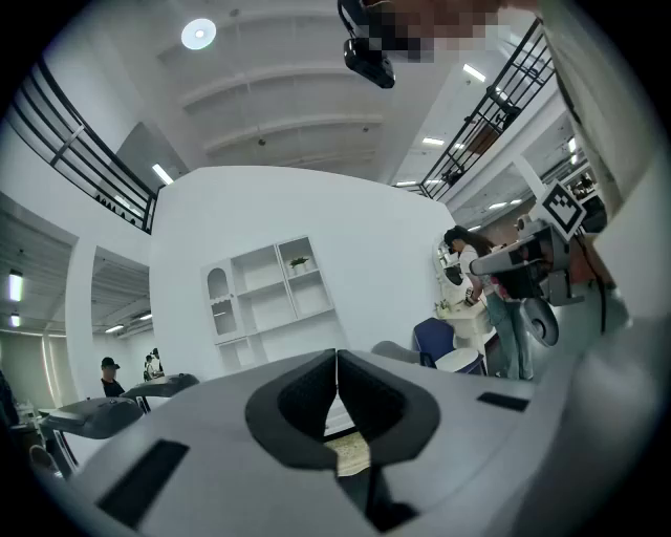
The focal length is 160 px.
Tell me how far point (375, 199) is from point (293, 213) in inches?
39.30

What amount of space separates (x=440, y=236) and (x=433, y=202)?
1.836 feet

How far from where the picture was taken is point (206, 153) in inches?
118.49

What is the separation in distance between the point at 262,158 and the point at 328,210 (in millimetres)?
4063

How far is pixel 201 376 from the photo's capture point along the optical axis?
3.687 ft

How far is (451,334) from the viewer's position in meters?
1.307

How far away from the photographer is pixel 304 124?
3330 mm

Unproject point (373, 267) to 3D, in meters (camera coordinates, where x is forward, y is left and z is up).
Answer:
(1.564, -0.394, 0.021)

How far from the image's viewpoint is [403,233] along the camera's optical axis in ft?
5.595

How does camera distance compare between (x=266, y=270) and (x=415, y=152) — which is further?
(x=415, y=152)

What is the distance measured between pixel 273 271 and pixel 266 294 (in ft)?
0.758

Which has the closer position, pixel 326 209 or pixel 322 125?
pixel 326 209

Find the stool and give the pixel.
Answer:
[349,453]

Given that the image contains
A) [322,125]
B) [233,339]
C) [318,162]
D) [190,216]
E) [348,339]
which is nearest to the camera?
[233,339]

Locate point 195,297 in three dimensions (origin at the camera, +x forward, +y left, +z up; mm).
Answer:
(1335, 1454, -286)

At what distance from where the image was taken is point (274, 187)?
1749mm

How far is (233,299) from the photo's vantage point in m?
1.129

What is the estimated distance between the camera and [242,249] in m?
1.511
